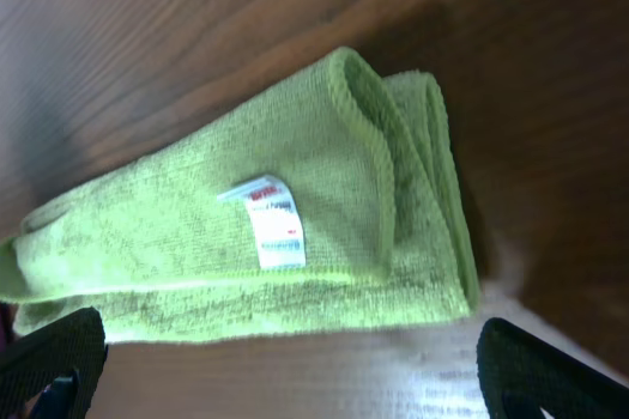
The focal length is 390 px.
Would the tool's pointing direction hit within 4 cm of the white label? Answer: yes
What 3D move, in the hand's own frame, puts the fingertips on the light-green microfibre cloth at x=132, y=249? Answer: 7.4 cm to the left; 2.4 cm down; 8.2 cm forward
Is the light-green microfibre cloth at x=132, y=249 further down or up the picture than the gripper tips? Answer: up
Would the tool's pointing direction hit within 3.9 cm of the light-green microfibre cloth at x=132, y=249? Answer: no
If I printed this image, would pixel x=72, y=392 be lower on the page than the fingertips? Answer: yes
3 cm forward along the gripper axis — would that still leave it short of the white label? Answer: yes
